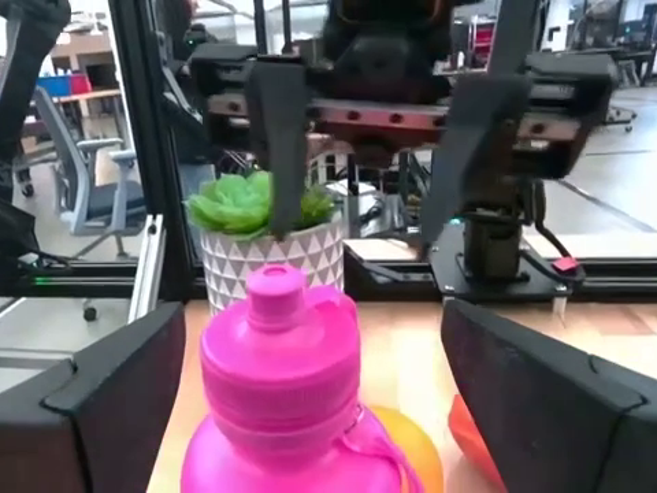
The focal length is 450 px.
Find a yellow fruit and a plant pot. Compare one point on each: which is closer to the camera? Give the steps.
Yellow fruit: at (408, 436), depth: about 23.9 cm
Plant pot: at (311, 248), depth: about 36.2 cm
Depths: 23.9 < 36.2
Closer to the camera: yellow fruit
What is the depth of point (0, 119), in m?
0.522
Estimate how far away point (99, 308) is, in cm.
230.1
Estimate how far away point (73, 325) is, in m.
2.162
